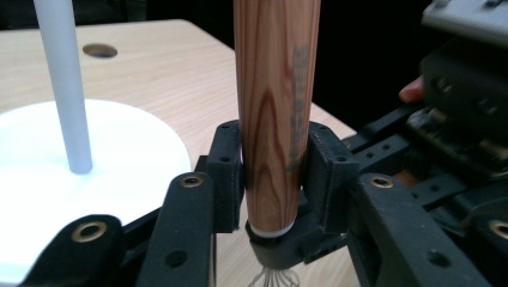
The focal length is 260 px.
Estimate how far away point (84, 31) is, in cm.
44.5
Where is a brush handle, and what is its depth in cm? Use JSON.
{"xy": [276, 23], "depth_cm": 7.0}
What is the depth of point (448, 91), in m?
0.11
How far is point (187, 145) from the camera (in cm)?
32.5
